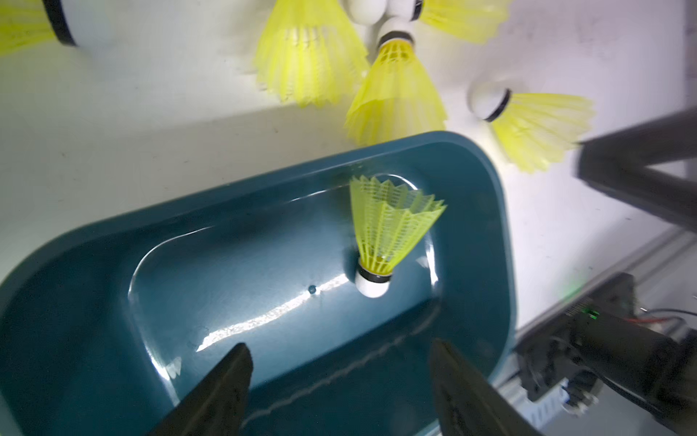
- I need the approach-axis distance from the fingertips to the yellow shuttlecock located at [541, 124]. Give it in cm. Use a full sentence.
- For the fingertips to be even with the yellow shuttlecock located at [541, 124], the arm must advance 13.9 centimetres.
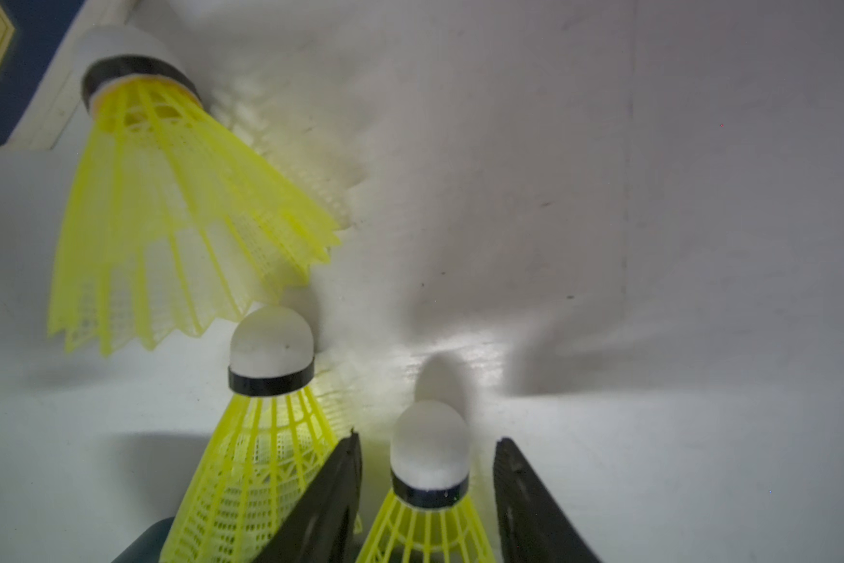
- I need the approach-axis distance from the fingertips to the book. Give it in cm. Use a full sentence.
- For the fingertips to be even with the book, the arm must advance 5.8 centimetres.
